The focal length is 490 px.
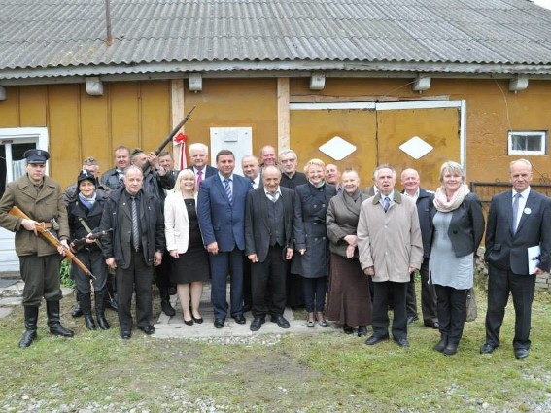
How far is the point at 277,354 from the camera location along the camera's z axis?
15.5 feet

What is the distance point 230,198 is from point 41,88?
13.2 ft

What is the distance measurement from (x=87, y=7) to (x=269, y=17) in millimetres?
3578

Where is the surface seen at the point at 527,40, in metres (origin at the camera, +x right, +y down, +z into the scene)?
(4.28, -2.83, 8.31)

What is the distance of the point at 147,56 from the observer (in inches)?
274

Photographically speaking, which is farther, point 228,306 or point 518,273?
point 228,306

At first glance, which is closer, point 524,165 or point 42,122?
point 524,165

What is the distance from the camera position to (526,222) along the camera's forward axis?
4.30 m

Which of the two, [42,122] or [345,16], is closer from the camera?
[42,122]

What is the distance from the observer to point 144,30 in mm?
8247

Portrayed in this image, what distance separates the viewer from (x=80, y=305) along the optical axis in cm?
555

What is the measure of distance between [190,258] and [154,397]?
1.73 m

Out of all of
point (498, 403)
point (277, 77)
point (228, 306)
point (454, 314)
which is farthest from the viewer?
point (277, 77)

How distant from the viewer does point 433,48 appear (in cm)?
759

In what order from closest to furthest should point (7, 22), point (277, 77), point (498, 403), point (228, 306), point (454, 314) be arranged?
point (498, 403) → point (454, 314) → point (228, 306) → point (277, 77) → point (7, 22)

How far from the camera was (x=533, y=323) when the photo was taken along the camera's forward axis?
5537mm

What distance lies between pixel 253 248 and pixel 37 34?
5.71 m

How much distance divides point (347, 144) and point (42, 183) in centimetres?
435

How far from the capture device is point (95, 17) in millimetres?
8920

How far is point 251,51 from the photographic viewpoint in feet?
23.2

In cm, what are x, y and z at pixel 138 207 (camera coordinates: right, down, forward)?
(-140, 1, 503)

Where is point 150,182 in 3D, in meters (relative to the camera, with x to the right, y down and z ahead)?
(-1.46, -0.28, 5.73)

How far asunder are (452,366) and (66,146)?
6.08 metres
